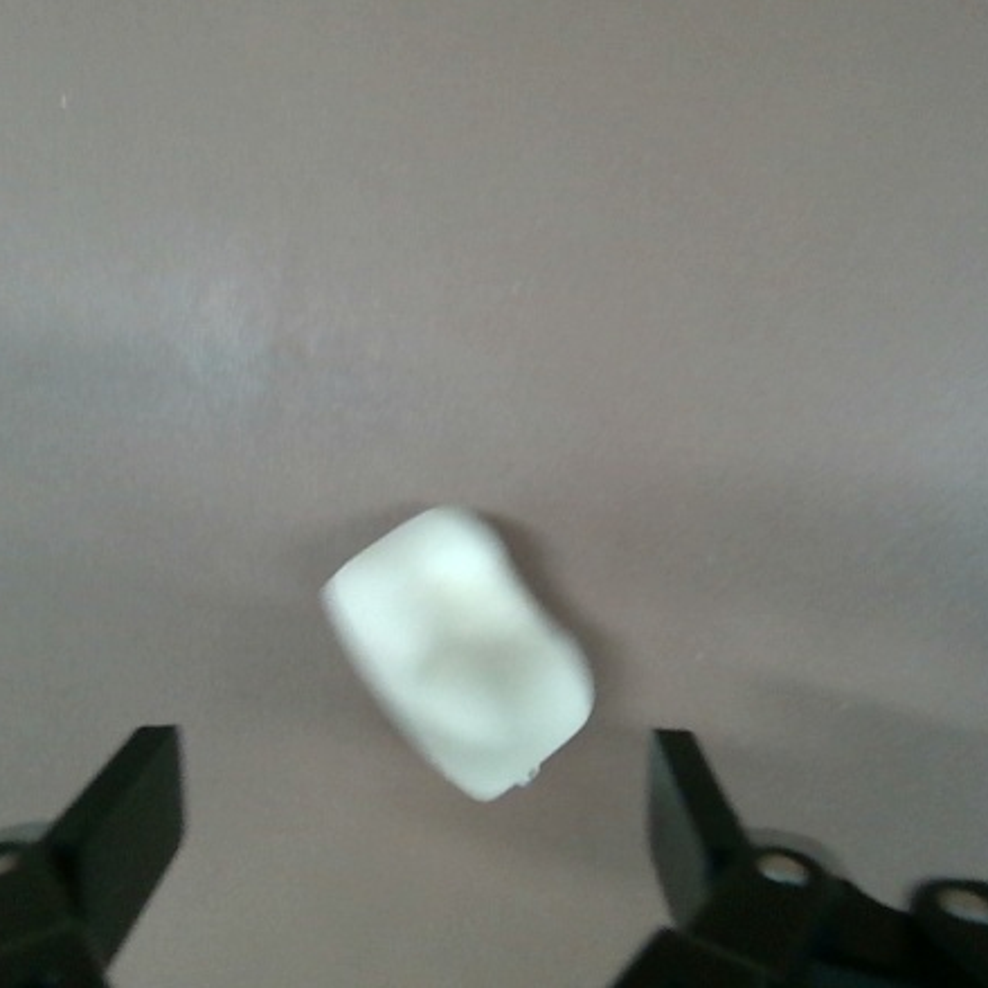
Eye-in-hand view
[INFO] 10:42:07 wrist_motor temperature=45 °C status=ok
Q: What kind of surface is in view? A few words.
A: A plain greyish-brown surface
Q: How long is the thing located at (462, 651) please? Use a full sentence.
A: The real-world length of the thing located at (462, 651) comes to approximately 2.7 in.
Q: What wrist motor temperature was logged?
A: The logged wrist motor temperature was 45 °C.
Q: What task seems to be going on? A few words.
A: Reaching to grasp a white object
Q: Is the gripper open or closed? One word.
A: Open
